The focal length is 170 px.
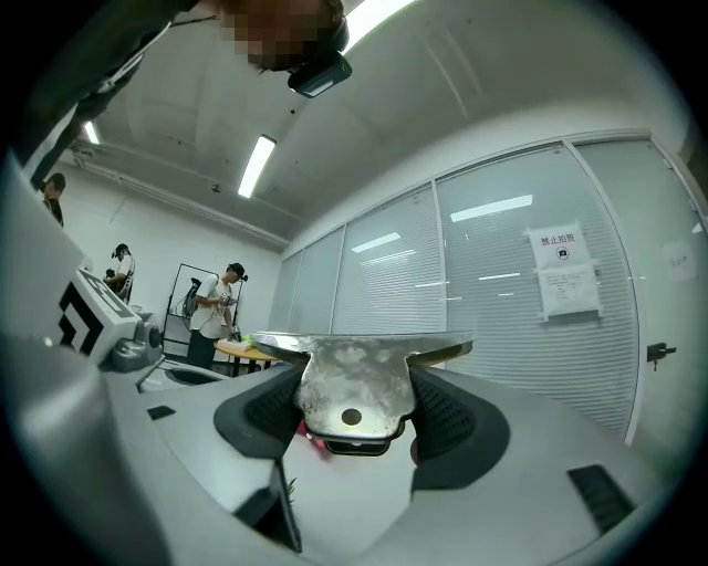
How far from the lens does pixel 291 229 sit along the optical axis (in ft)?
12.212

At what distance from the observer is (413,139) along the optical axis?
5.069ft

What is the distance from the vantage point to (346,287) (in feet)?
5.525

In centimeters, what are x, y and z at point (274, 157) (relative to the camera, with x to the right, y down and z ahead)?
(-140.1, -222.2, 230.8)

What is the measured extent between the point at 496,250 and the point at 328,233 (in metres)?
2.016

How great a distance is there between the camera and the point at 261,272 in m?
3.431

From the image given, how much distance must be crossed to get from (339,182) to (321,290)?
1.888 m

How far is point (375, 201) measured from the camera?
172.1cm

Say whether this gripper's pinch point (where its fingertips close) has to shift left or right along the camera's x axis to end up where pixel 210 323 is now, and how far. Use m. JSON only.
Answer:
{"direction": "left", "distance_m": 1.716}

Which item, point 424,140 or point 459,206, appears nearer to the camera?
point 459,206

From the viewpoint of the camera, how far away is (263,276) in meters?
3.447

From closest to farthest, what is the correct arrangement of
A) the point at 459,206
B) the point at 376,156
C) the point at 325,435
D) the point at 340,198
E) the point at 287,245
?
the point at 325,435 < the point at 459,206 < the point at 376,156 < the point at 340,198 < the point at 287,245

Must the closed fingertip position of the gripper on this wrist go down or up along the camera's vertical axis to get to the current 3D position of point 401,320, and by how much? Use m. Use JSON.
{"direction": "down", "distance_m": 0.190}

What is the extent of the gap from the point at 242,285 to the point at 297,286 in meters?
1.487

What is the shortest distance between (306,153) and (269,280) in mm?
2662

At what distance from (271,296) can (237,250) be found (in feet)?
4.166

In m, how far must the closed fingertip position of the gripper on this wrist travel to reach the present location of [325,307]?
1.816

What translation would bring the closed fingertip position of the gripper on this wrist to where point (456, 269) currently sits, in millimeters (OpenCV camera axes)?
(634, -157, 845)

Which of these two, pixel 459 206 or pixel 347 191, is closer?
pixel 459 206

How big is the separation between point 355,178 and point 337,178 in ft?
2.164

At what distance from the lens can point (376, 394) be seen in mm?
73

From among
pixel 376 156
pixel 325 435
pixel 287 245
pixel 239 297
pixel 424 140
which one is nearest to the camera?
pixel 325 435

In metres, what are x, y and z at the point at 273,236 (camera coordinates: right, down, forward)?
(-1.712, -1.039, 3.205)

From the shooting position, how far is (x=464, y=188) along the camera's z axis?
101.1 centimetres

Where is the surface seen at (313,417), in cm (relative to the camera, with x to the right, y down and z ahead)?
(-2.0, 6.2, 6.6)

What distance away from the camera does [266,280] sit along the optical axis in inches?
136.57

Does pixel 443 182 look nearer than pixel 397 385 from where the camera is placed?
No
